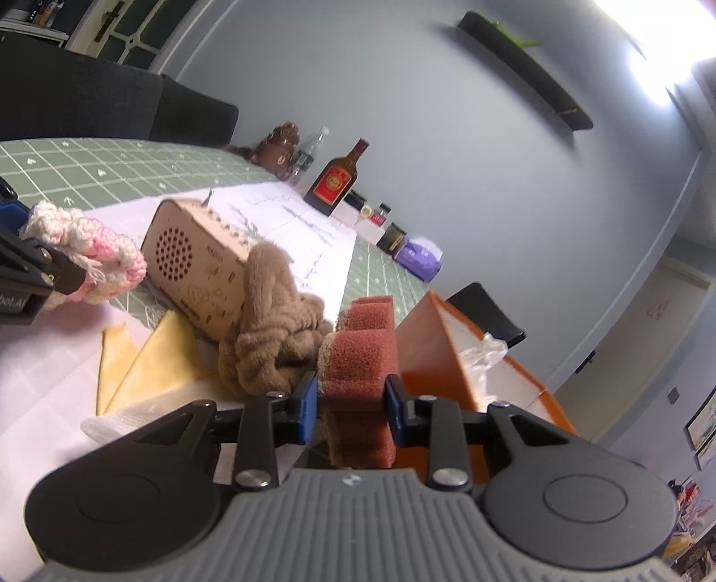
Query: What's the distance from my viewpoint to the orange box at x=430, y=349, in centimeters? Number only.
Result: 24.5
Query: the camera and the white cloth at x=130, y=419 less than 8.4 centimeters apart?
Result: No.
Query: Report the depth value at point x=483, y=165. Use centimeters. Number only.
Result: 106.8
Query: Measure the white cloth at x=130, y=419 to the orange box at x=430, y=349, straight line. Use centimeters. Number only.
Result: 20.5
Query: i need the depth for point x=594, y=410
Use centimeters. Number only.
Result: 194.8
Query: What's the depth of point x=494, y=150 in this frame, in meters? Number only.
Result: 1.046
